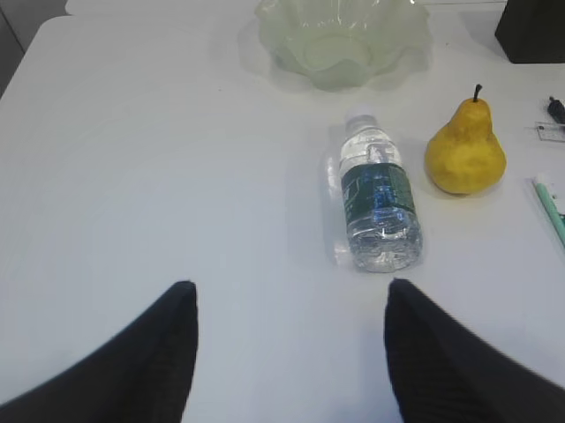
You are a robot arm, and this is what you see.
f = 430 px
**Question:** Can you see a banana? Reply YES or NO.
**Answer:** NO

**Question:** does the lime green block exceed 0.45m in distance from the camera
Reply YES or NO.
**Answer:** lime green block not visible

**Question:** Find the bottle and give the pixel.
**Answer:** (379, 203)

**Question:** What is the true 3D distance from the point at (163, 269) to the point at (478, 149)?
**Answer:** 0.302m

